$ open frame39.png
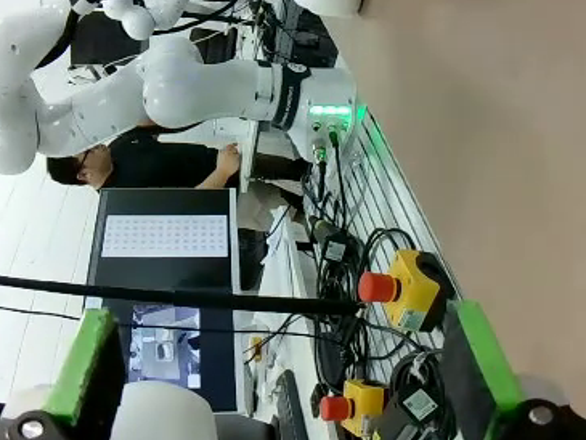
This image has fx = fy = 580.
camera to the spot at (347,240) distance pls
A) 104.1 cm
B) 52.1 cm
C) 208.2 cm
A) 104.1 cm

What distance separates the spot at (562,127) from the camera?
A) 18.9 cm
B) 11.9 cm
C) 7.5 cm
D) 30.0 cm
D) 30.0 cm

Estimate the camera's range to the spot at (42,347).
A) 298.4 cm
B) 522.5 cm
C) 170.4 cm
A) 298.4 cm

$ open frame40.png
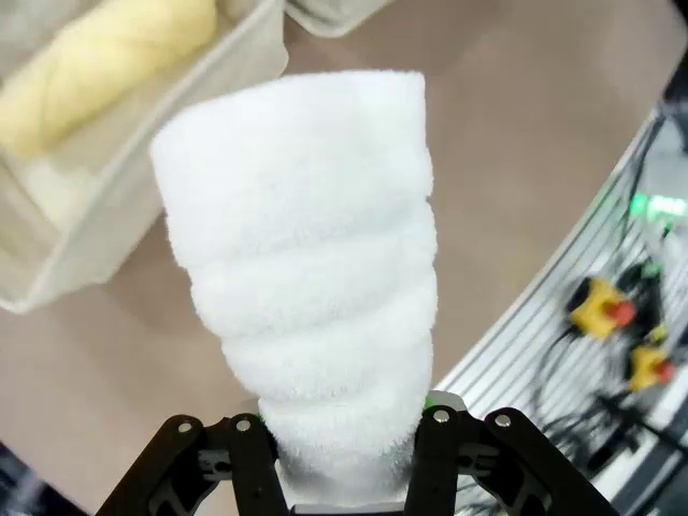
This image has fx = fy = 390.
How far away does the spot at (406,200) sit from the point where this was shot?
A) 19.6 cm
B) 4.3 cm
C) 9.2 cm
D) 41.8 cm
C) 9.2 cm

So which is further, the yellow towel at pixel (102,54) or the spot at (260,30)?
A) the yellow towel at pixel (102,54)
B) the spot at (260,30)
A) the yellow towel at pixel (102,54)

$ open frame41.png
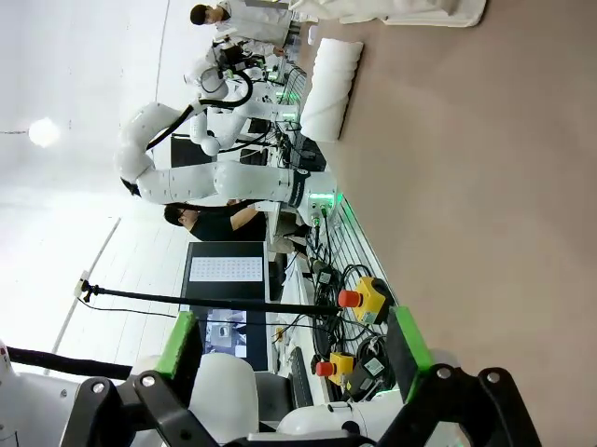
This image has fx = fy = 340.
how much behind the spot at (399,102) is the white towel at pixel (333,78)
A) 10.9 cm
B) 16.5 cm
B) 16.5 cm

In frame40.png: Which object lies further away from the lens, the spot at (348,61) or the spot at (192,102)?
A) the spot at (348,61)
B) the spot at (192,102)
A) the spot at (348,61)

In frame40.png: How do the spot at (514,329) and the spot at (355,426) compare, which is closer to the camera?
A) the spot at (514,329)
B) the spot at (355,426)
B) the spot at (355,426)

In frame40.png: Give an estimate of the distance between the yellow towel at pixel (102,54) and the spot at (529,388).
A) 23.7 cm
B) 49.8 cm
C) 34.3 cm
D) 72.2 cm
D) 72.2 cm

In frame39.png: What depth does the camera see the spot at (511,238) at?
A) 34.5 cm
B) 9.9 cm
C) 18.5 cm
A) 34.5 cm

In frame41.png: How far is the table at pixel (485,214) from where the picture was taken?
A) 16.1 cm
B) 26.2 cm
B) 26.2 cm

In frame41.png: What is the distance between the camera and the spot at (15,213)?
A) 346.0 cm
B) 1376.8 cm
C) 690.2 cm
A) 346.0 cm

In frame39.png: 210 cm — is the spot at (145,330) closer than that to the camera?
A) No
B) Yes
B) Yes

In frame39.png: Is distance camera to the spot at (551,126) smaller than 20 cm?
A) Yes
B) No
B) No

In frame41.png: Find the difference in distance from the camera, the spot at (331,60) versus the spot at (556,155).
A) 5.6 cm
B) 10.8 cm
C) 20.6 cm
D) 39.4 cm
D) 39.4 cm

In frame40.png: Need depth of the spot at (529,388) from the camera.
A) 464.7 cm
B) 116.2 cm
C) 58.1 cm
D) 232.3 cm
C) 58.1 cm

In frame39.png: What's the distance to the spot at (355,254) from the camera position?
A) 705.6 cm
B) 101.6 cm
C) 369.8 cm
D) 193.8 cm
B) 101.6 cm

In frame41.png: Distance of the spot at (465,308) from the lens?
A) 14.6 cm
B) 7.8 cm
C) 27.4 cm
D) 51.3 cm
C) 27.4 cm

